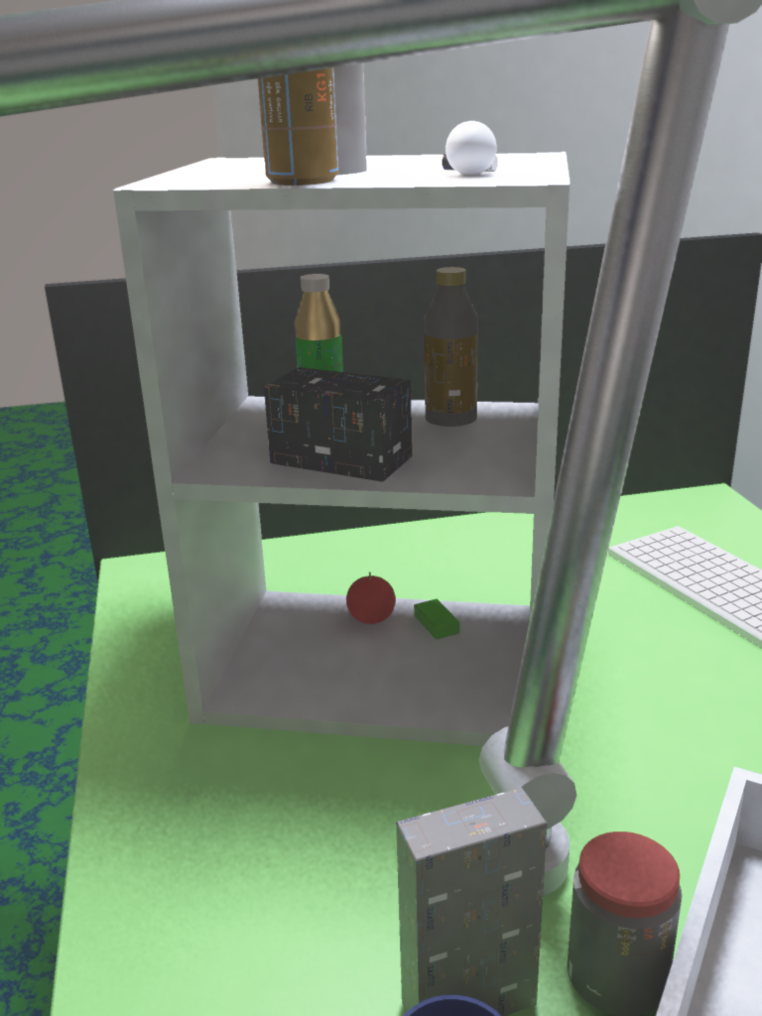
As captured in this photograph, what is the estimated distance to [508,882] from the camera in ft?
2.14

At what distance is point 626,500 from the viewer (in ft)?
4.96

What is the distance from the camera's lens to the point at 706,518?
1.45 metres

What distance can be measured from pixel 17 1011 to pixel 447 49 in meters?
1.80

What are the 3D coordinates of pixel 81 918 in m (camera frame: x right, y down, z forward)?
(-0.251, 0.344, 0.804)

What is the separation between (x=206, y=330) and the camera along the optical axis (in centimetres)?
99.2

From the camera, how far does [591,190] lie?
3.33m

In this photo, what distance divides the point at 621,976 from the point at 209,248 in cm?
76.1

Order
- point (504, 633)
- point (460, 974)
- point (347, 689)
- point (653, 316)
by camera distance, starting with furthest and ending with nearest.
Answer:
point (504, 633) → point (347, 689) → point (460, 974) → point (653, 316)

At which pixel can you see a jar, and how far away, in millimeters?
(623,923), 665 millimeters

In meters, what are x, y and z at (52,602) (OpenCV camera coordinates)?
(-1.043, 0.300, 3.037)

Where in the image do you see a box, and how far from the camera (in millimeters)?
(472, 902), 648 millimeters

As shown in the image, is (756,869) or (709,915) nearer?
(709,915)

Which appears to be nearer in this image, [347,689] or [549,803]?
[549,803]

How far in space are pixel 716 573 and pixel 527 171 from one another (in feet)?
2.14

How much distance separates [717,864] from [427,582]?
2.022ft

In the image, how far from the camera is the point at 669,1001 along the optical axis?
63.4 cm

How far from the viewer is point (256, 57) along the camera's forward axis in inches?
19.67

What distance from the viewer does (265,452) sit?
0.98 metres
